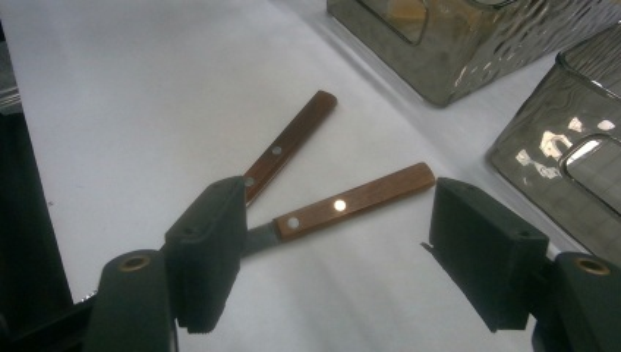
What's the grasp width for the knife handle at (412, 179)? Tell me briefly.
About 0.015 meters.
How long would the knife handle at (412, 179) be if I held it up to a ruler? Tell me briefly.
0.096 meters, roughly.
